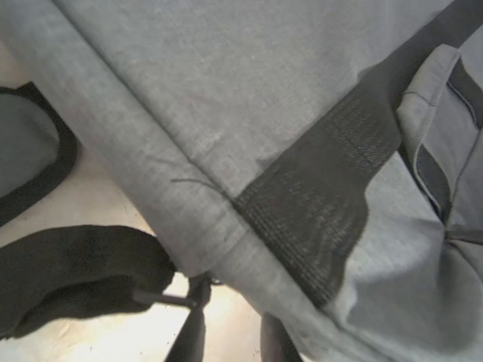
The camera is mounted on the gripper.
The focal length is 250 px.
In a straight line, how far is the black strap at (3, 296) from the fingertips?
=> Approx. 11.0 cm
